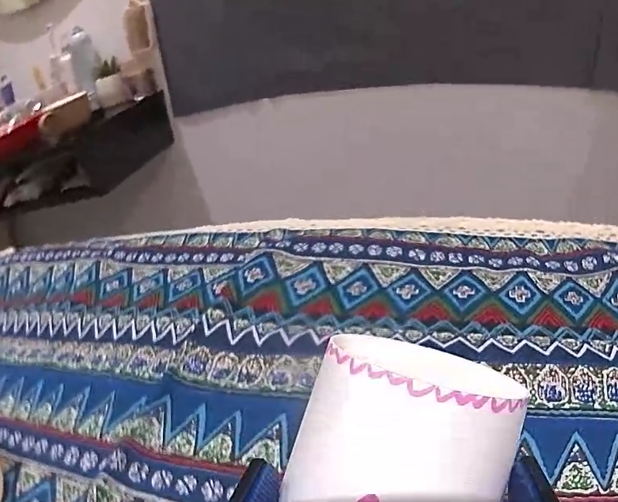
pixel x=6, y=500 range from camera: 21.0 cm
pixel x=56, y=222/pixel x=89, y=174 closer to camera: Pixel x=89, y=174
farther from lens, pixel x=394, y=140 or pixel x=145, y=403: Pixel x=394, y=140
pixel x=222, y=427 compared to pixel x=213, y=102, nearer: Pixel x=222, y=427
